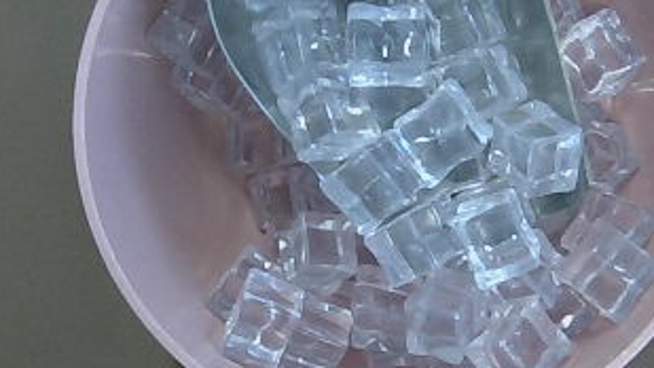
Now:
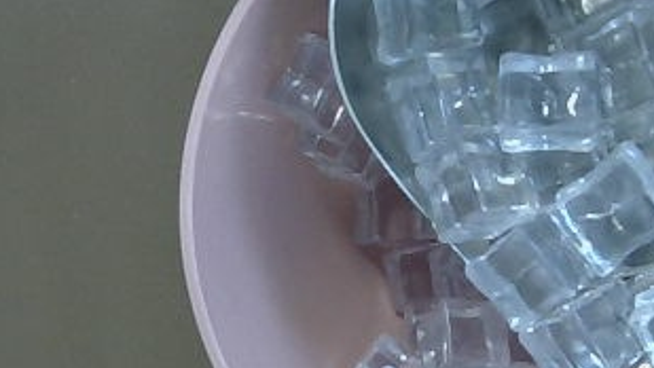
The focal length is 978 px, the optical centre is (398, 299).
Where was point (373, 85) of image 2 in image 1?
[241, 27]
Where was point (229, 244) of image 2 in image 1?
[116, 161]
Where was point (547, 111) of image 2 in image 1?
[386, 52]
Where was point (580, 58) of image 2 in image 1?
[414, 9]
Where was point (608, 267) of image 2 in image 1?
[435, 180]
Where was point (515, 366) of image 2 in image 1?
[361, 269]
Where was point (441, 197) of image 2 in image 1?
[299, 124]
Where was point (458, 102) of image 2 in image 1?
[314, 44]
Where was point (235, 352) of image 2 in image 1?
[124, 252]
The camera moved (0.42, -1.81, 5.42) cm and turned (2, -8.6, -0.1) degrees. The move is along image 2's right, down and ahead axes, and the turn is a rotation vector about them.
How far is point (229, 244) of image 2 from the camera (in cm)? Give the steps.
Same point in image 1: (116, 161)
Lens distortion: small
Corrected for the turn = (116, 161) rotated by (-2, 8.6, 0.1) degrees = (271, 199)
Parallax in y = 199 - 244 = -45 px
Pixels from centre = 199 - 299 = -100 px
Depth = (focal length * move down - pixels from centre * move ahead) / parallax = (978 * (-1.81) - (-100) * 5.42) / (-45) = (-1770.18 - (-542)) / (-45) = -1228.18 / (-45) = 27.3 cm
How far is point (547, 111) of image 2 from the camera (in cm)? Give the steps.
Same point in image 1: (386, 52)
Lens distortion: small
Corrected for the turn = (386, 52) rotated by (-2, 8.6, 0.1) degrees = (534, 86)
Parallax in y = 86 - 111 = -25 px
Pixels from centre = 86 - 299 = -213 px
Depth = (focal length * move down - pixels from centre * move ahead) / parallax = (978 * (-1.81) - (-213) * 5.42) / (-25) = (-1770.18 - (-1154.46)) / (-25) = -615.72 / (-25) = 24.6 cm
